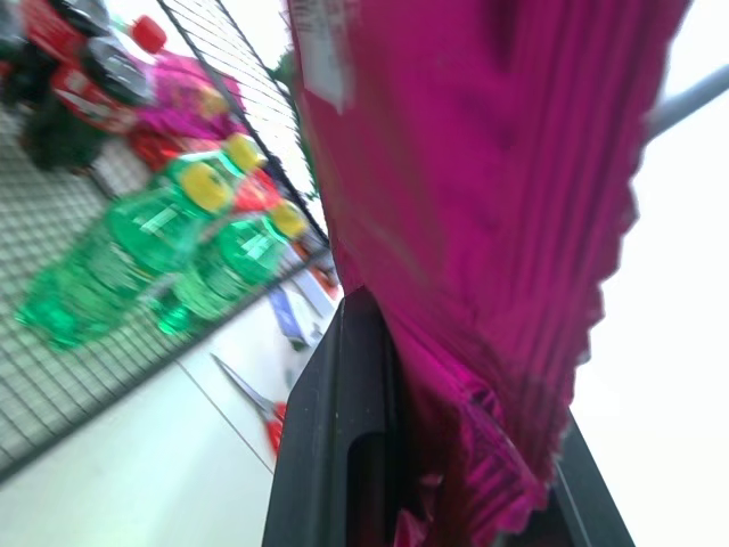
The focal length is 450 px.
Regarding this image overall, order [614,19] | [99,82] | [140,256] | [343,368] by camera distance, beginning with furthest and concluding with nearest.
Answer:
1. [99,82]
2. [140,256]
3. [343,368]
4. [614,19]

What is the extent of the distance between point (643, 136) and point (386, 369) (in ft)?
0.14

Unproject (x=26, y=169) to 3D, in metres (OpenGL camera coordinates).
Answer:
(-0.280, 0.085, -0.372)

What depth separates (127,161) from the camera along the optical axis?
486 mm

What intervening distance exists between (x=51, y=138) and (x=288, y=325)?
33.3cm

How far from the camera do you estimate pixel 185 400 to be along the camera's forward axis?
14.89 inches

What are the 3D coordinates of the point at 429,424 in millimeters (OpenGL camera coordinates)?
(10, -21, -62)

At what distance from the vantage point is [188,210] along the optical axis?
27.5 centimetres

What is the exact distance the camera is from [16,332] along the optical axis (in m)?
0.28

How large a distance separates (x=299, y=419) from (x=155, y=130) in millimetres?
522

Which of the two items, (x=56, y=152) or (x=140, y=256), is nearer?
(x=140, y=256)

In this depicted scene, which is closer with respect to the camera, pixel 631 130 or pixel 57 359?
pixel 631 130

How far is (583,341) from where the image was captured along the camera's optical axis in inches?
2.19

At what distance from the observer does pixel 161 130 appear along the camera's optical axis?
0.50 meters

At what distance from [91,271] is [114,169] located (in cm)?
23.9

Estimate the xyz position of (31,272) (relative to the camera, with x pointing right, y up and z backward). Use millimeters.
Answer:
(-236, -1, -319)

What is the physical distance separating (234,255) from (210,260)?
0.02 m

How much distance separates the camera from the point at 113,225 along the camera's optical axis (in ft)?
0.85

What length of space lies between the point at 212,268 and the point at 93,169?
7.43 inches

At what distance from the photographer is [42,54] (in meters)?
0.36

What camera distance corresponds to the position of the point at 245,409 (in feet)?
1.44

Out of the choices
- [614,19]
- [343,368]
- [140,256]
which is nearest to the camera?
[614,19]
